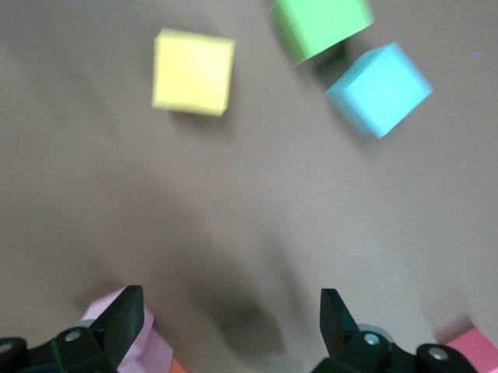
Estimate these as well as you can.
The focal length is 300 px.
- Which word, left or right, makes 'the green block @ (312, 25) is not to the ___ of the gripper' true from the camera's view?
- left
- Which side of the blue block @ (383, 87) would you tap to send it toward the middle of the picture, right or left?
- right
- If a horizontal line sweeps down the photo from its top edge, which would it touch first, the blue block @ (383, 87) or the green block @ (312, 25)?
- the green block
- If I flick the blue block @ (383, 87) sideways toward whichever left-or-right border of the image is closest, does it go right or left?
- right
